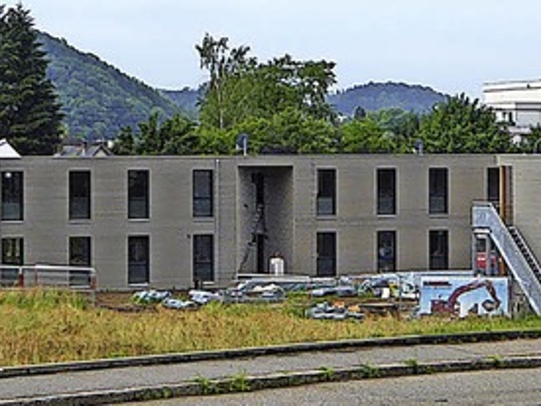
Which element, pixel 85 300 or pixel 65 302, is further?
pixel 85 300

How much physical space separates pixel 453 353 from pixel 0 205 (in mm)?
31107

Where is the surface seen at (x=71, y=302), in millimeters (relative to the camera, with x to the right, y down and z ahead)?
(-3936, 1969, 32661)

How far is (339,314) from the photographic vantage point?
3357 centimetres

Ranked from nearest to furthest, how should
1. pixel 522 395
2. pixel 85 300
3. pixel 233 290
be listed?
pixel 522 395
pixel 85 300
pixel 233 290

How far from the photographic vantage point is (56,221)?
48.0m

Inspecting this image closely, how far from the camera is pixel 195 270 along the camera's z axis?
50057mm

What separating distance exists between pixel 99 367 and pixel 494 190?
36052 millimetres

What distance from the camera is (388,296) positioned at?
144 feet

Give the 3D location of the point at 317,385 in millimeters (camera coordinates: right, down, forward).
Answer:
(468, 1803, 16259)

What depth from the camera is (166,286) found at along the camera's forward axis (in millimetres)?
49175

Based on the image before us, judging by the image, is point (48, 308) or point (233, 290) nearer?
point (48, 308)

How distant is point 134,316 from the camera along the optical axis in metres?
25.1

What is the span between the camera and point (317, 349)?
60.4 ft

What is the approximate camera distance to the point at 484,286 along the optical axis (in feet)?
122

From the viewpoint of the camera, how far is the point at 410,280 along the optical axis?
44.8 m

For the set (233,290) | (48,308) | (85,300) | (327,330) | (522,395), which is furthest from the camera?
(233,290)

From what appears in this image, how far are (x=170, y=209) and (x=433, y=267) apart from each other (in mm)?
8901

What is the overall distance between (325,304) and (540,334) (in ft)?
61.5

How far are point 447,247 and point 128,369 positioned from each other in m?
36.0

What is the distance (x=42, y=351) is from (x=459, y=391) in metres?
5.45

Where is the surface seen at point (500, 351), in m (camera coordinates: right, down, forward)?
(2.59, 1.67, 18.42)

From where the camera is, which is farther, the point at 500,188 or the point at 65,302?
the point at 500,188
